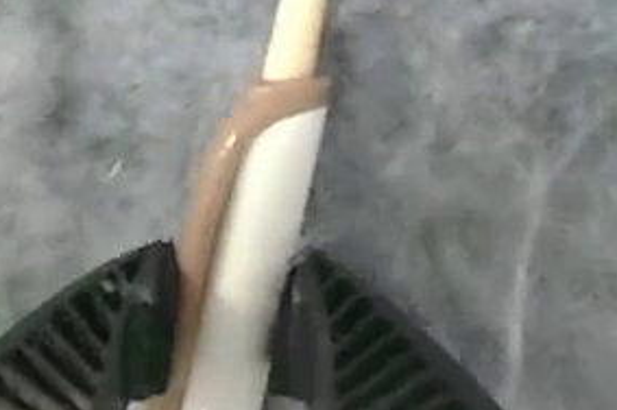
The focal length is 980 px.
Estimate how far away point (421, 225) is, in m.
0.123
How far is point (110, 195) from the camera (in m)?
0.133
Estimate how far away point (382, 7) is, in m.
0.125
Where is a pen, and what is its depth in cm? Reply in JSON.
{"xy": [282, 140], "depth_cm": 12.4}
